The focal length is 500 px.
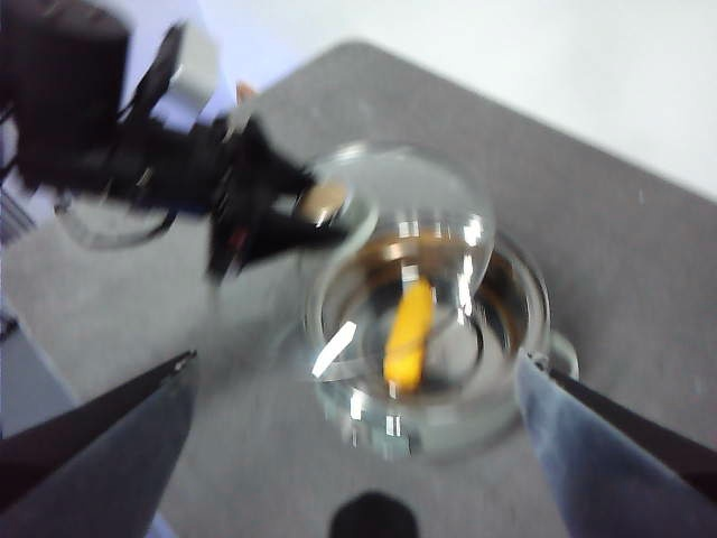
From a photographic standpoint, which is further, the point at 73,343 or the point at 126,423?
the point at 73,343

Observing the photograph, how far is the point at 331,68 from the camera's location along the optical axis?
38.04 inches

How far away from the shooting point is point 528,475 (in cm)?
51.8

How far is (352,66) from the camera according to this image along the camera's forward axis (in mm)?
965

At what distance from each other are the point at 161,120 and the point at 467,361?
1.275ft

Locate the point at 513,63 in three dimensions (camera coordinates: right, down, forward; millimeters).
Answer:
(228, -319, 792)

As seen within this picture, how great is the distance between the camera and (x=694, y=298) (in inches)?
24.20

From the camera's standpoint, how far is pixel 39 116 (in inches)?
12.19

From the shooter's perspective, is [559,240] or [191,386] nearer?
[191,386]

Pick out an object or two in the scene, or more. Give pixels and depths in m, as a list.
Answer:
- corn (409, 334): 0.533 m

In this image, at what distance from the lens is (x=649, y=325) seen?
600 millimetres

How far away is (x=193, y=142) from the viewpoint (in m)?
0.380

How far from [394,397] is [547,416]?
346 mm

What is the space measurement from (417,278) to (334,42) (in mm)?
691

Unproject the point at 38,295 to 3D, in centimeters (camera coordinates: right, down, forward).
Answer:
(-45.9, 3.9, 70.9)

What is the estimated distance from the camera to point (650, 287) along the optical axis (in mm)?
628

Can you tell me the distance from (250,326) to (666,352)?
0.497m

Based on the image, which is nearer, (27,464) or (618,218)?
(27,464)
